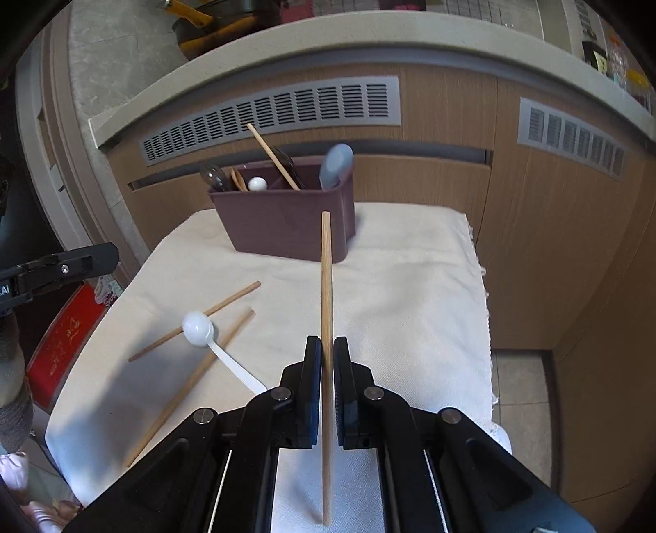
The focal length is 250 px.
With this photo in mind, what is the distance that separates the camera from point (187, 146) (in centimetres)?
42.3

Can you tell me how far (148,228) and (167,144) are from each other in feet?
1.085

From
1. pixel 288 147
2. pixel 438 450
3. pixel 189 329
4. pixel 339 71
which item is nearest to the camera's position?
pixel 438 450

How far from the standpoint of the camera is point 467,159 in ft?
1.082

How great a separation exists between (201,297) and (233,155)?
0.295m

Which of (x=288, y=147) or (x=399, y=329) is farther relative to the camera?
(x=288, y=147)

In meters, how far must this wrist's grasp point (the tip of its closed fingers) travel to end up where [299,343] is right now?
0.117

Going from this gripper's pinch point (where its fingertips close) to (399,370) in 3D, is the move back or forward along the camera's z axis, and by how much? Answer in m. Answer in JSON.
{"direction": "forward", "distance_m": 0.071}

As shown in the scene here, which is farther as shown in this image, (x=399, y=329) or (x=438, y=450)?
(x=399, y=329)

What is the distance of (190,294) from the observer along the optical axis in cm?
31.3

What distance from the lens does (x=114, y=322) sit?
29.2 cm

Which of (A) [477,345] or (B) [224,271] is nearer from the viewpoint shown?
(A) [477,345]

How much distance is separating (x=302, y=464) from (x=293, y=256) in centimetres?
24.8

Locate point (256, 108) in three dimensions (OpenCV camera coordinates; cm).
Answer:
(-12.0, -29.0, 34.9)

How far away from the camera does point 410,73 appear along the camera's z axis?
25.7 cm

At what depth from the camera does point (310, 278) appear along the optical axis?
0.304 metres

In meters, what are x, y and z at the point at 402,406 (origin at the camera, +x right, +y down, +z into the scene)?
(0.025, 0.042, 0.073)

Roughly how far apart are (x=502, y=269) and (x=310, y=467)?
497mm

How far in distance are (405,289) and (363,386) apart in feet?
0.627

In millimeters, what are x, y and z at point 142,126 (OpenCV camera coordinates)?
(-441, -364, 398)

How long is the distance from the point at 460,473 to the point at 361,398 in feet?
0.142

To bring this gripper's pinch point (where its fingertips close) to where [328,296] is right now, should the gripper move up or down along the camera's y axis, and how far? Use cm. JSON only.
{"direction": "up", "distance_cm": 2.6}

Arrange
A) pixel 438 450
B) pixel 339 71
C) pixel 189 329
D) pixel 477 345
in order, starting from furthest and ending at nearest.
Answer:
pixel 339 71 > pixel 189 329 > pixel 477 345 > pixel 438 450

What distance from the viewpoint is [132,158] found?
46.8 cm

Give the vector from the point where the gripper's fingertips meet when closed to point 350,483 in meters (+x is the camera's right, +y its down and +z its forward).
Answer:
(0.017, 0.114, 0.010)

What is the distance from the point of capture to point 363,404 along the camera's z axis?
0.077 m

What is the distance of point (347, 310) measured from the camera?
261 millimetres
